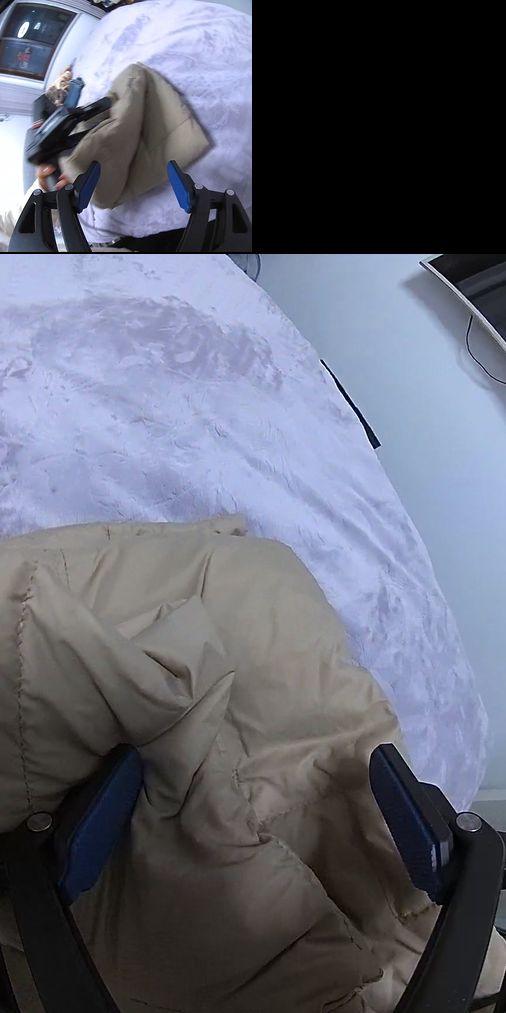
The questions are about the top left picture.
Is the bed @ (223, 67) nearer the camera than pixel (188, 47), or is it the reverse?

bed @ (223, 67)

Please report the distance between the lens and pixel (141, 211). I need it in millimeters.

228

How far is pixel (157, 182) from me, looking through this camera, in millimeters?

180

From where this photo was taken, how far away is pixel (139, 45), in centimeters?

35.5

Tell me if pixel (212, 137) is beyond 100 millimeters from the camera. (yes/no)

Yes.

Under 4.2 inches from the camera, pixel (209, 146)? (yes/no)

No.

